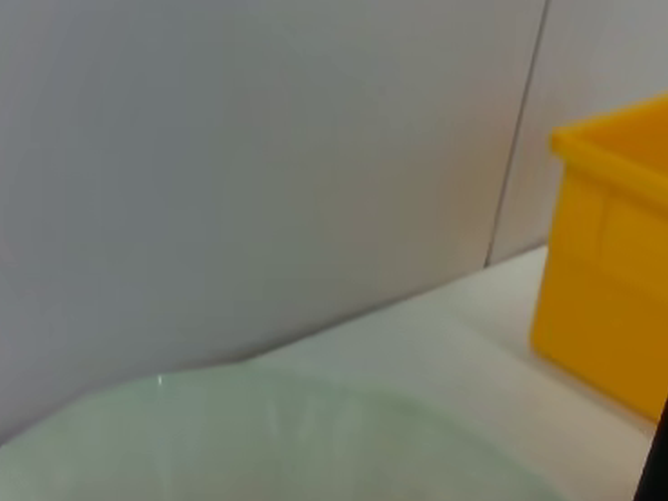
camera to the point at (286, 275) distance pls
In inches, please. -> I'd estimate 20 in.
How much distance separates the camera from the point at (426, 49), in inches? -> Approximately 20 in.
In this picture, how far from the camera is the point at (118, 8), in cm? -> Looks like 38 cm.
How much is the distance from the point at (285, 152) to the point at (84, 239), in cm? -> My estimate is 10 cm.
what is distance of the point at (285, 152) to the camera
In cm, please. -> Roughly 47 cm.
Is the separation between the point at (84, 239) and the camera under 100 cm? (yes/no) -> yes
